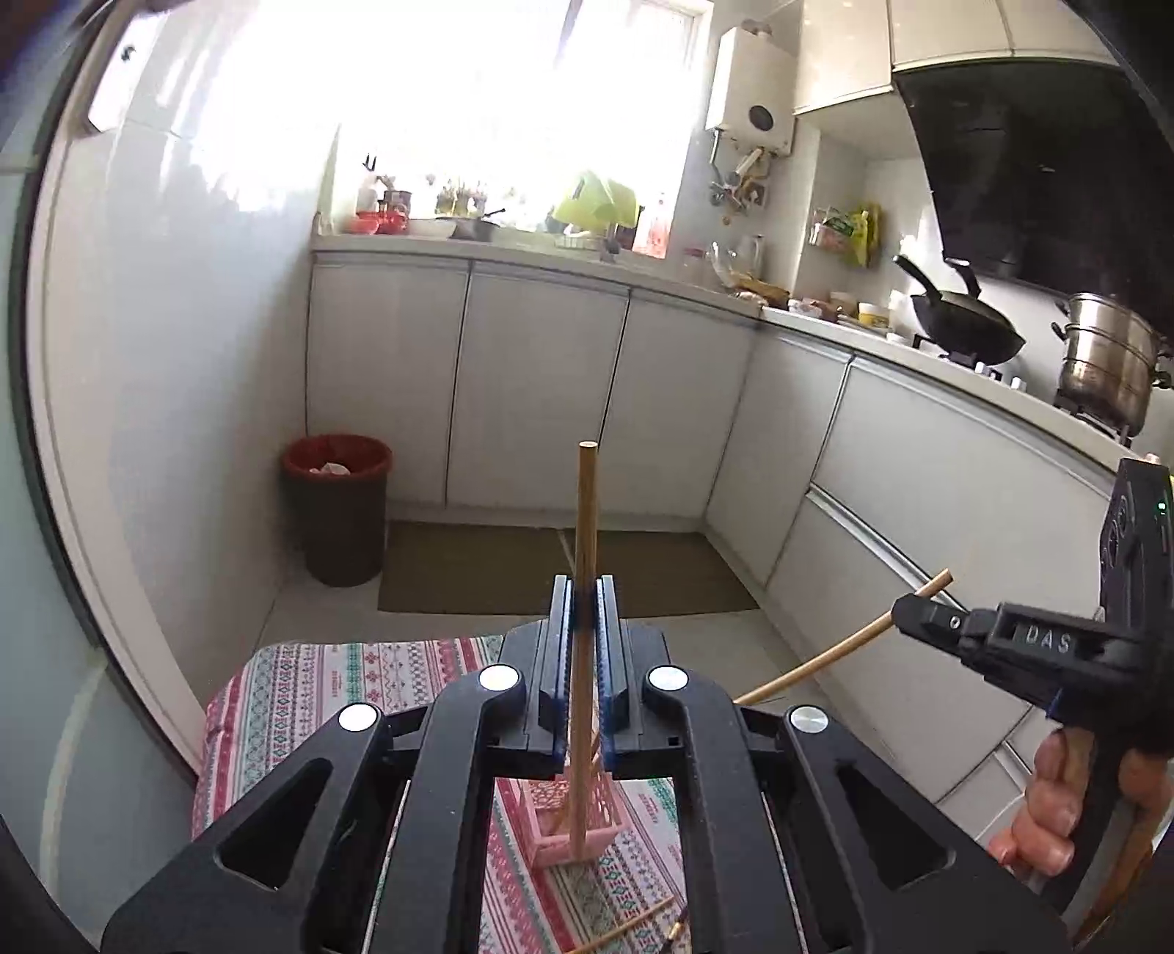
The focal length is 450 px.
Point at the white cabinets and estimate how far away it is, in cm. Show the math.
Location: (544, 390)
Opposite edges: (457, 384), (603, 409)
Size in pixels = √((603 − 457)² + (409 − 384)²) = 148 px
True size ≈ 39.6 cm
Distance = focal length × true size / size in pixels = 450 × 39.6 / 148 = 120.4 cm
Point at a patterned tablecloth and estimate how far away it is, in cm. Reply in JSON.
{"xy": [294, 683], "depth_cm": 42.9}
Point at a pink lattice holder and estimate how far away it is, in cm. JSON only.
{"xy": [602, 843], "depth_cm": 29.8}
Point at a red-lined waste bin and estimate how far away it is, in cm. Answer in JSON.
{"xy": [338, 507], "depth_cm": 87.4}
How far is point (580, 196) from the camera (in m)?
1.21
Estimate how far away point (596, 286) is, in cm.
107.4
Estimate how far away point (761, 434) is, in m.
1.21
